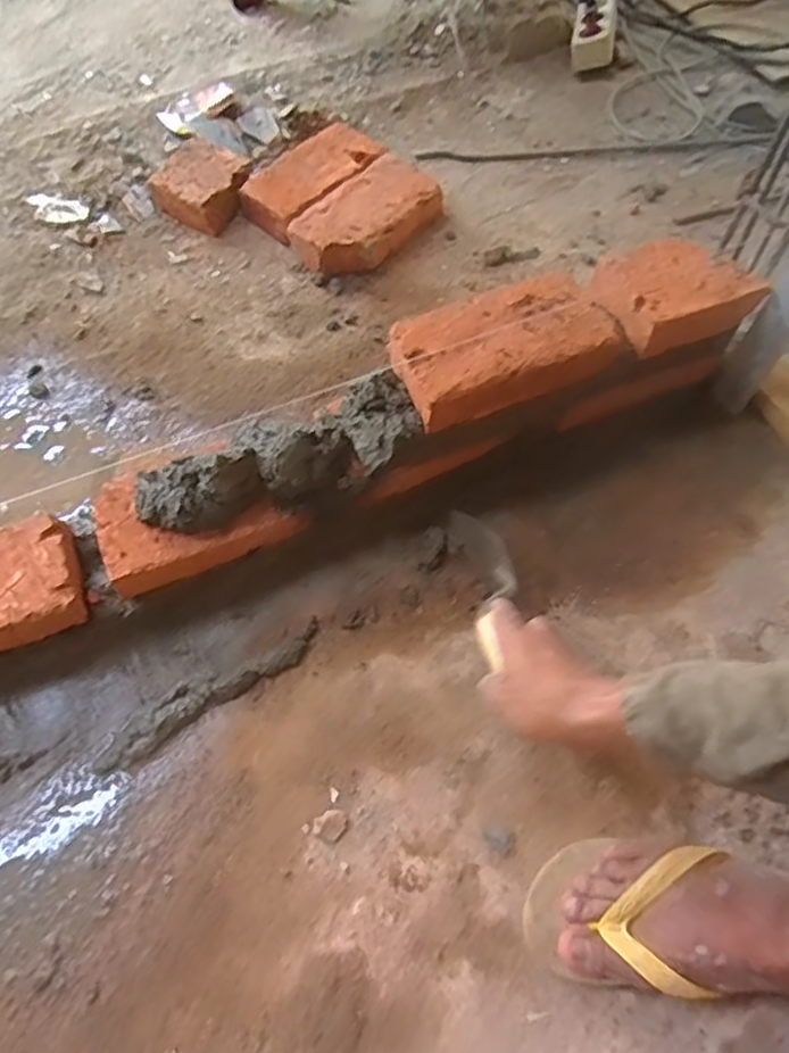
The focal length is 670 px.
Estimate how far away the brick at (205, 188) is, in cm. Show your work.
Edge pixels: (153, 173), (236, 214)
Real span ≈ 12.7 cm
Span in pixels = √((236 − 153)² + (214 − 173)²) = 93 px
Distance = focal length × real span / span in pixels = 670 × 12.7 / 93 = 91.5 cm
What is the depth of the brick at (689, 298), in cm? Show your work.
Edge pixels: (621, 328), (764, 280)
Real span ≈ 14.8 cm
Span in pixels = √((764 − 621)² + (328 − 280)²) = 151 px
Distance = focal length × real span / span in pixels = 670 × 14.8 / 151 = 65.7 cm
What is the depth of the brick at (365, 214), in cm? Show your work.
Edge pixels: (305, 265), (429, 175)
Real span ≈ 20.2 cm
Span in pixels = √((429 − 305)² + (265 − 175)²) = 153 px
Distance = focal length × real span / span in pixels = 670 × 20.2 / 153 = 88.5 cm
